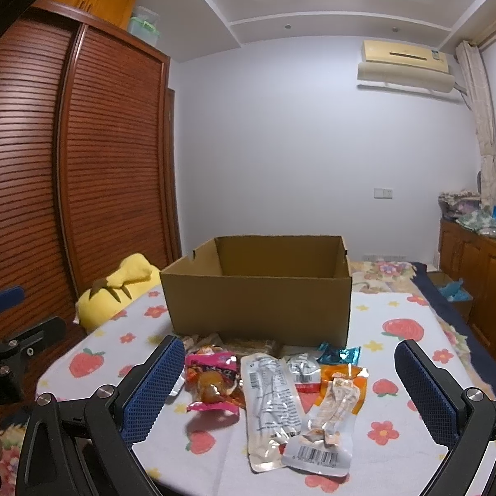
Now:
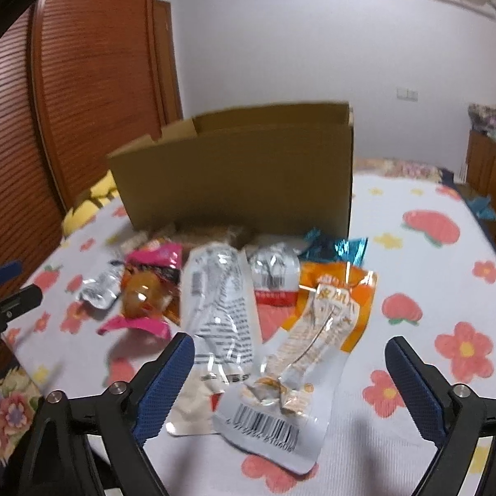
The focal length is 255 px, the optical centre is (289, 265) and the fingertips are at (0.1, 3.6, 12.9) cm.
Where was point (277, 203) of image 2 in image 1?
[300, 326]
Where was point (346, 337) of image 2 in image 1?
[354, 406]
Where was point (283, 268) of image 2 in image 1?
[309, 369]
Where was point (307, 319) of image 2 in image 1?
[329, 398]
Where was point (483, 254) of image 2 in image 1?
[440, 345]
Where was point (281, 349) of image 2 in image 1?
[318, 415]
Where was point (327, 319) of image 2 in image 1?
[343, 397]
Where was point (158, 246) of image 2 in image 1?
[212, 353]
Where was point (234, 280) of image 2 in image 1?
[279, 378]
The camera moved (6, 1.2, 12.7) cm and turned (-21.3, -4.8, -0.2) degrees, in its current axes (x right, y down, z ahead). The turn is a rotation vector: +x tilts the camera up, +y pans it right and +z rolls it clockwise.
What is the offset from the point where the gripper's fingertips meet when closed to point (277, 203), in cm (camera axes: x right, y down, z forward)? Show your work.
Match in image 1: (300, 326)
Lens distortion: small
With the camera's turn undone = (300, 326) rotated by (21.3, 4.8, 0.2) degrees = (321, 230)
Shift in x = 321 − 277 = 44 px
Pixels from centre = 321 − 289 = 32 px
Depth = (focal length × move right − pixels from centre × move ahead) ÷ shift = (255 × 6 − 32 × 12.7) ÷ 44 = (1530 − 406.4) ÷ 44 = 1123.6 ÷ 44 = 25.5 cm
Right of the camera = (x − centre x) × depth ÷ focal length = (277 − 289) × 25.5 ÷ 255 = -1.2 cm
Down from the camera = (y − centre y) × depth ÷ focal length = (203 − 265) × 25.5 ÷ 255 = -6.2 cm
Offset = (right, down, depth) − fingertips = (-1.2, -6.2, 25.5) − (0.1, 3.6, 12.9) = (-1.3, -9.8, 12.6) cm
Between the fingers? no
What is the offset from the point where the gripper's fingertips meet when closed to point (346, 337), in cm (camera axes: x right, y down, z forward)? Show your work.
Match in image 1: (354, 406)
Lens distortion: too large to triangulate
Estimated depth ≈ 16.9 cm
Right of the camera ≈ 4.0 cm
Down from the camera ≈ 5.1 cm
Offset = (right, down, depth) − fingertips = (4.0, 5.1, 16.9) − (0.1, 3.6, 12.9) = (3.9, 1.5, 4.0) cm
Between the fingers? no
